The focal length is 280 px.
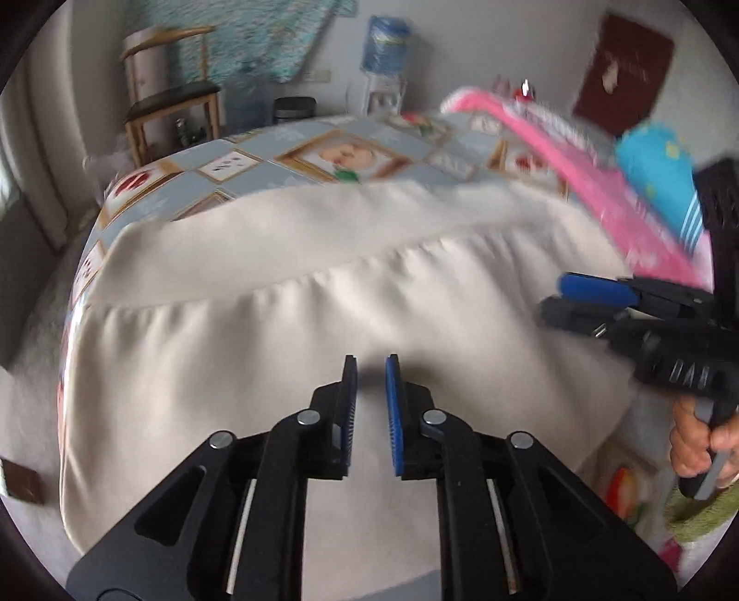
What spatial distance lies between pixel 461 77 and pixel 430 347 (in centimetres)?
229.4

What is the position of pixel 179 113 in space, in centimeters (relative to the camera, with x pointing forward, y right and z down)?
(110.3, -111.0, -104.8)

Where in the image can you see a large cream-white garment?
[287,318]

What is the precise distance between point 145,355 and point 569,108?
11.687ft

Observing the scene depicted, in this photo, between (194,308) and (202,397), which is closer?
(202,397)

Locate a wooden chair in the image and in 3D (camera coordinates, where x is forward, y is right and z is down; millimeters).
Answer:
(175, 101), at (695, -746, -733)

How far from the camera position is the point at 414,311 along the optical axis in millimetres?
149

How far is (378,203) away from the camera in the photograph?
0.200 metres

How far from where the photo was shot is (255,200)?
7.52 inches

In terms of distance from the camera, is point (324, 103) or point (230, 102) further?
point (324, 103)

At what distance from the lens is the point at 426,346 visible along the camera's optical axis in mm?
139

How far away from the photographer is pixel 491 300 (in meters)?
0.157

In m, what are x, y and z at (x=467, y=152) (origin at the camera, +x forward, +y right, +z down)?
(0.396, 0.153, -0.228)

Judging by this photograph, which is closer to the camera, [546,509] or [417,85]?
[546,509]

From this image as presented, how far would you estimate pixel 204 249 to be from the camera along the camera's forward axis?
172 mm

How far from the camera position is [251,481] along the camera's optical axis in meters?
0.066

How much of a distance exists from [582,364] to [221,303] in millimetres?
239

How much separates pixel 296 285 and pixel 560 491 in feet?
0.508

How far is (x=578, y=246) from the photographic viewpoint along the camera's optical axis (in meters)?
0.242

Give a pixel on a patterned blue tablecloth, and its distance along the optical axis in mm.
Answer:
(295,153), 316 mm

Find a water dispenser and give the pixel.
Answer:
(385, 60)
